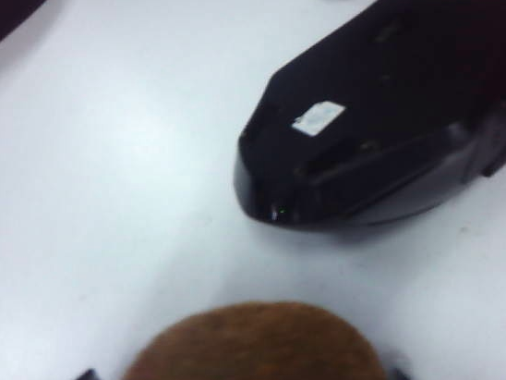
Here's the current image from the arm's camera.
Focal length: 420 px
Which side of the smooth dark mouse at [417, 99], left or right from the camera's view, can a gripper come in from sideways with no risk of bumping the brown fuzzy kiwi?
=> Right.
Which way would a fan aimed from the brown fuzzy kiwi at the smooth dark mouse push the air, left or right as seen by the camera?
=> Right.
